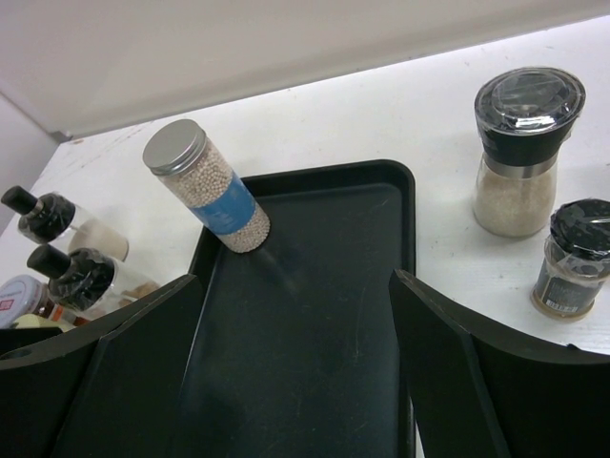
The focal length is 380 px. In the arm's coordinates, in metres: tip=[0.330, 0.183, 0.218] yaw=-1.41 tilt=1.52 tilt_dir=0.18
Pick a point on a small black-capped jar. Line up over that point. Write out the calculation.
Small black-capped jar: at (577, 259)
Spot straight below the gripper: (390, 395)
Error right in the picture ≈ 0.131 m
Error up in the picture ≈ 0.039 m
Picture right, in the arm's axes = (cos(yaw), sin(yaw)) = (cos(-1.41), sin(-1.41)) = (0.160, -0.987)
Picture up, in the arm's axes = (-sin(yaw), cos(yaw)) = (0.987, 0.160)
Move = error right * picture right + error up * picture up = 0.131 * (0.160, -0.987) + 0.039 * (0.987, 0.160) = (0.059, -0.123) m
Target = tip + move = (0.330, 0.183) + (0.059, -0.123) = (0.389, 0.060) m
Distance to move = sqrt(0.059^2 + (-0.123)^2) = 0.136 m
Lined up already (within 0.02 m)? 0.136 >= 0.02, so no
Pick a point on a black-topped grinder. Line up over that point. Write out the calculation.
Black-topped grinder: at (526, 147)
Spot straight below the gripper: (390, 395)
Error right in the picture ≈ 0.128 m
Error up in the picture ≈ 0.112 m
Picture right, in the arm's axes = (cos(yaw), sin(yaw)) = (cos(-1.41), sin(-1.41)) = (0.160, -0.987)
Picture up, in the arm's axes = (-sin(yaw), cos(yaw)) = (0.987, 0.160)
Move = error right * picture right + error up * picture up = 0.128 * (0.160, -0.987) + 0.112 * (0.987, 0.160) = (0.131, -0.108) m
Target = tip + move = (0.330, 0.183) + (0.131, -0.108) = (0.461, 0.075) m
Distance to move = sqrt(0.131^2 + (-0.108)^2) = 0.170 m
Lined up already (within 0.02 m)? 0.170 >= 0.02, so no
